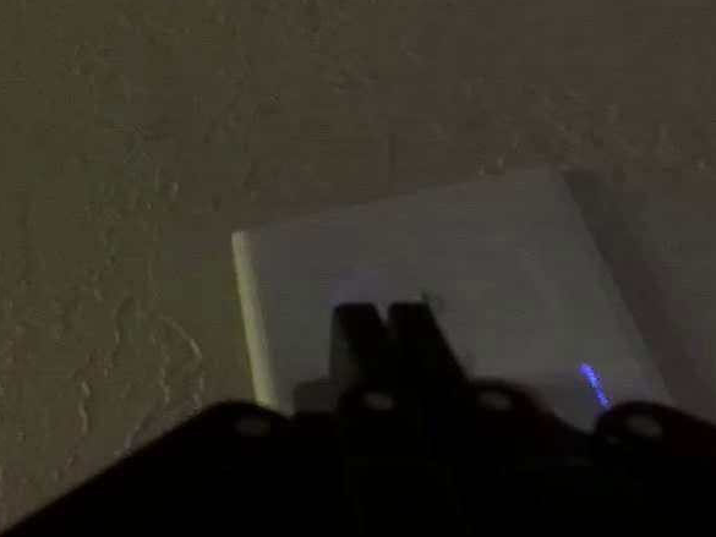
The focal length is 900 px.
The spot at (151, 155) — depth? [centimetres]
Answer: 24.0
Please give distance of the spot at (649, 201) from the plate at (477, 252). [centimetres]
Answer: 4.1
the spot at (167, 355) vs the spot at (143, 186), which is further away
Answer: spot at (143, 186)
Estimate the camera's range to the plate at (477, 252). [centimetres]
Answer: 21.2
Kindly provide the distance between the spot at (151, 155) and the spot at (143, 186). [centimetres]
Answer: 1.1
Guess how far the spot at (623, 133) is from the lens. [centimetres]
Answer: 23.1
